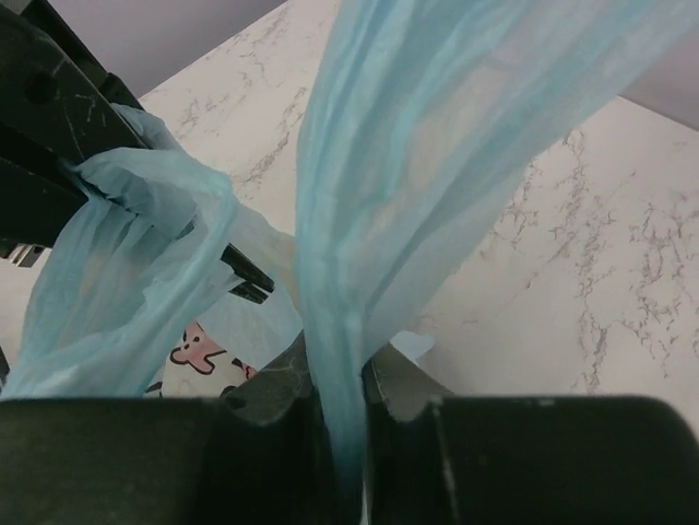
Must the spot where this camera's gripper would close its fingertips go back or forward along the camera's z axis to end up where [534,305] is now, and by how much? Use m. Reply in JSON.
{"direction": "forward", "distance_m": 0.241}

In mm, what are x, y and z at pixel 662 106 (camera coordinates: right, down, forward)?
(356, -177, 477)

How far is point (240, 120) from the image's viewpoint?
22.63 inches

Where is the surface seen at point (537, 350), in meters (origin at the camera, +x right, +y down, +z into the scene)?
(0.166, 0.076, 0.371)

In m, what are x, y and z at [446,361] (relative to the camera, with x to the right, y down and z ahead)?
(0.088, 0.087, 0.379)

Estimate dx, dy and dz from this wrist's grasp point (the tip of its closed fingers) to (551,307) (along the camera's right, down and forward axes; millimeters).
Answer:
(187, 20, 237)

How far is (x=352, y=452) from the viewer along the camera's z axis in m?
0.09

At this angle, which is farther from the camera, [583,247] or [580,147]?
[580,147]

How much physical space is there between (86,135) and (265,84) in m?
0.54

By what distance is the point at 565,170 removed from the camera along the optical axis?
17.94 inches

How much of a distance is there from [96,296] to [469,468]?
120mm

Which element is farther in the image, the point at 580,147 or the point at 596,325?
the point at 580,147

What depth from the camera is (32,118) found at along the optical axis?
0.331 feet

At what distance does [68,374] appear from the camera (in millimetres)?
105

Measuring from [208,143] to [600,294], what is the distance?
0.49 m

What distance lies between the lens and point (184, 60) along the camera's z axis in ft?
2.32

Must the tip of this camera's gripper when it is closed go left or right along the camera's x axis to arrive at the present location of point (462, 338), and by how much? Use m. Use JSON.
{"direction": "right", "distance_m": 0.106}

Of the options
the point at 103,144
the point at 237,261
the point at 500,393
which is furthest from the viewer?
the point at 500,393

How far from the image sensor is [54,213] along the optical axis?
0.12 meters

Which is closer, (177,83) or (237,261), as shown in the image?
(237,261)

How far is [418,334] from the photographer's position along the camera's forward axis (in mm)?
395

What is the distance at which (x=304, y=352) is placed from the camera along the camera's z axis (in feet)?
0.35

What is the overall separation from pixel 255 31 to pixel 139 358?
2.253 ft

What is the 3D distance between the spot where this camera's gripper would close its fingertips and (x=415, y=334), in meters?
0.26

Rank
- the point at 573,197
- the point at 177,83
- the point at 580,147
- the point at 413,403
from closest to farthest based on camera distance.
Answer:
the point at 413,403, the point at 573,197, the point at 580,147, the point at 177,83

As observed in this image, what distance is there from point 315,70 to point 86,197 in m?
0.54

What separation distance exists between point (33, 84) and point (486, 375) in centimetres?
35.9
